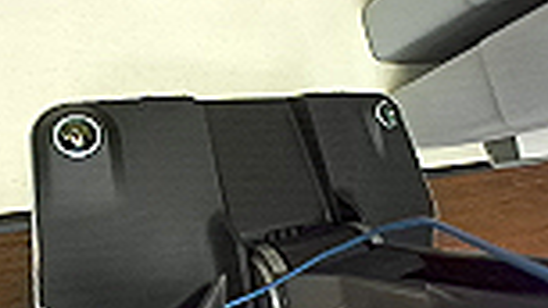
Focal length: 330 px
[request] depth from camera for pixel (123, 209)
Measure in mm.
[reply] The depth is 418 mm.
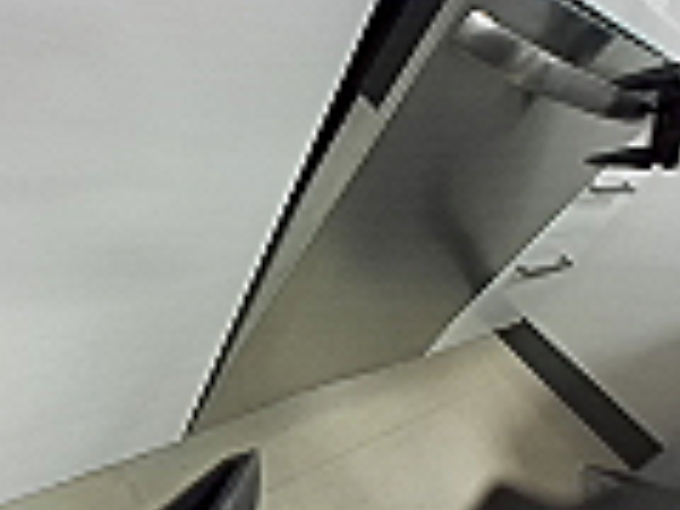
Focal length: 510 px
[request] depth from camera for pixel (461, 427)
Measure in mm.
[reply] The depth is 1230 mm.
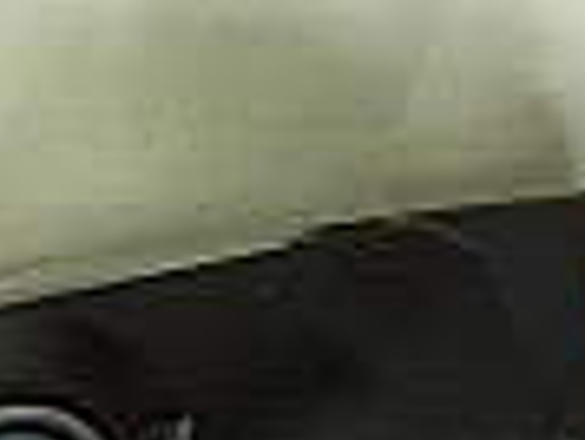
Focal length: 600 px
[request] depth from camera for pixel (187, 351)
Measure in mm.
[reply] The depth is 170 mm.
